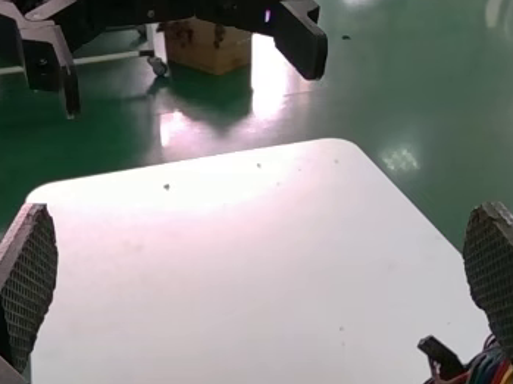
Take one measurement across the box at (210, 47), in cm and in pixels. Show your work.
True span ≈ 41.4 cm
Edges: (165, 37), (250, 57)
Span in the image = √((250 − 165)² + (57 − 37)²) = 87 px
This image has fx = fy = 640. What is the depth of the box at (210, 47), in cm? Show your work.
Distance from the camera = focal length × true span ÷ span in the image = 640 × 41.4 ÷ 87 = 304.6 cm
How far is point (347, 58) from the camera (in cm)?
295.9
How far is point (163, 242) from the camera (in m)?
0.860
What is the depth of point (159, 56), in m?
3.048
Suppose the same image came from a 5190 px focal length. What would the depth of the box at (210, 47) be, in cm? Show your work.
Distance from the camera = focal length × true span ÷ span in the image = 5190 × 41.4 ÷ 87 = 2469.7 cm
